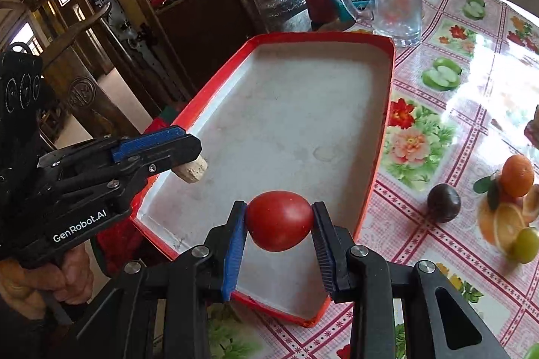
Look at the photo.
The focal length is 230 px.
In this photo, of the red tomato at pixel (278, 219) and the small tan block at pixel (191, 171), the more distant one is the small tan block.
